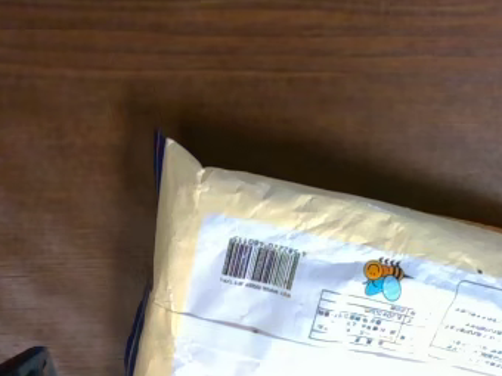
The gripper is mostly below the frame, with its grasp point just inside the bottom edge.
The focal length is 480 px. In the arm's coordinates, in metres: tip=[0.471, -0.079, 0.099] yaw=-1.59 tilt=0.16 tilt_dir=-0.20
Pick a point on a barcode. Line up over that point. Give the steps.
Barcode: pixel (260, 261)
Where the gripper would land: (289, 239)
Gap right in the picture ≈ -0.010 m
Gap up in the picture ≈ -0.008 m
Picture right, in the arm's axes = (cos(yaw), sin(yaw)) = (cos(-1.59), sin(-1.59)) = (-0.019, -1.000)
Picture up, in the arm's axes = (-sin(yaw), cos(yaw)) = (1.000, -0.019)
Move = gap right × picture right + gap up × picture up = -0.010 × (-0.019, -1.000) + (-0.008) × (1.000, -0.019) = (-0.008, 0.010) m
Goal = tip + move = (0.471, -0.079) + (-0.008, 0.010) = (0.463, -0.069) m
Length of the move = √((-0.008)² + 0.010²) = 0.013 m
Lined up to begin with (within 0.02 m)? 0.013 < 0.02, so yes
